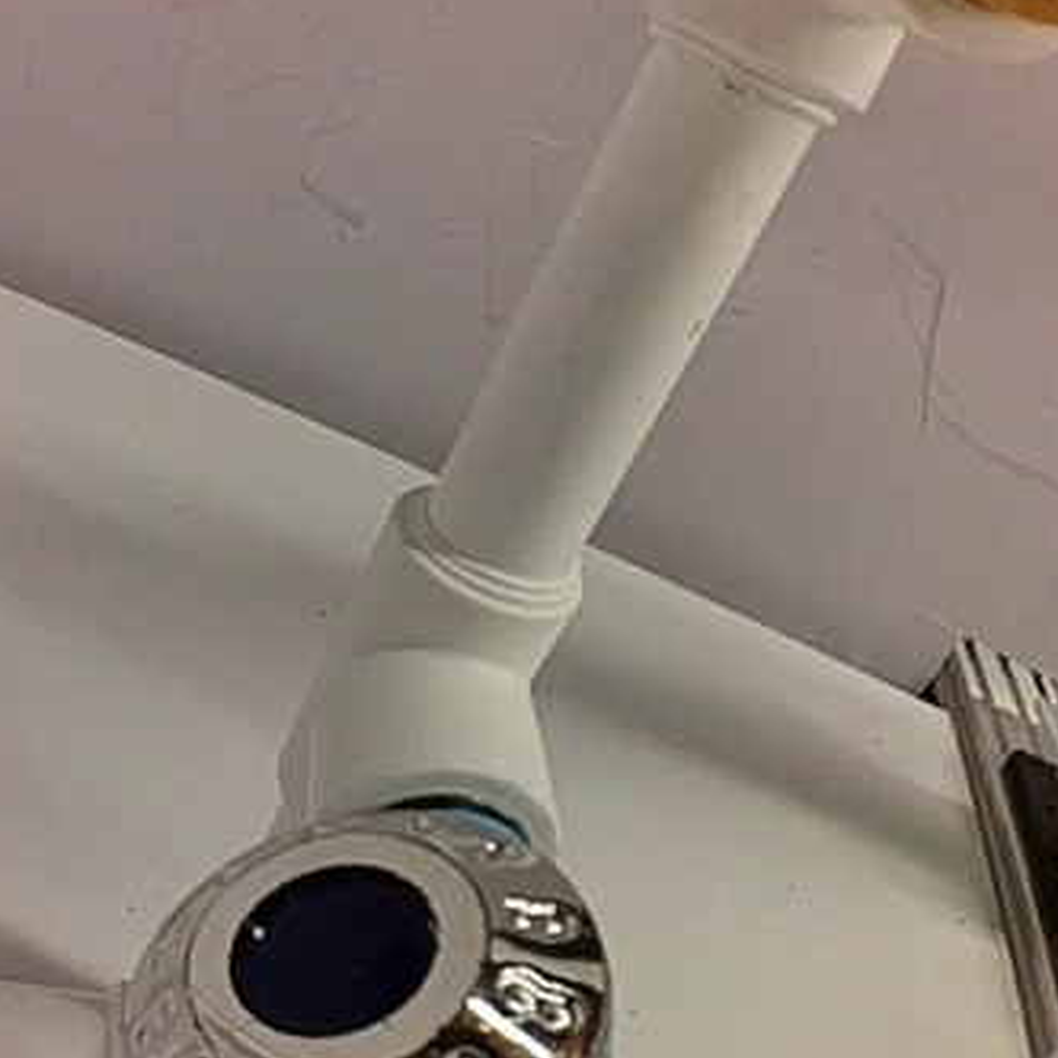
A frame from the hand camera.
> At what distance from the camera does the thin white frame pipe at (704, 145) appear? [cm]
About 13.0 cm.
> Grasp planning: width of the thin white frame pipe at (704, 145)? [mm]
About 24 mm.
